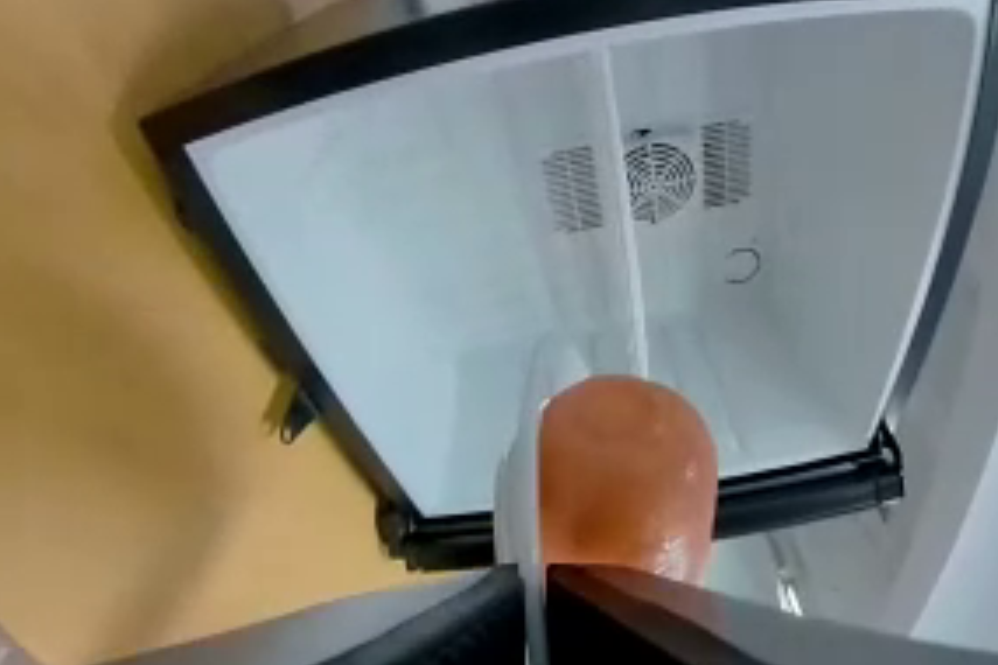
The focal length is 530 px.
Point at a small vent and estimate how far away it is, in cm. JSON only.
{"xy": [572, 173], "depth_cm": 48.8}
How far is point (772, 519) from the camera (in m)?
0.432
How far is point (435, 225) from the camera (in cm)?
51.6
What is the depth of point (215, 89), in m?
0.221
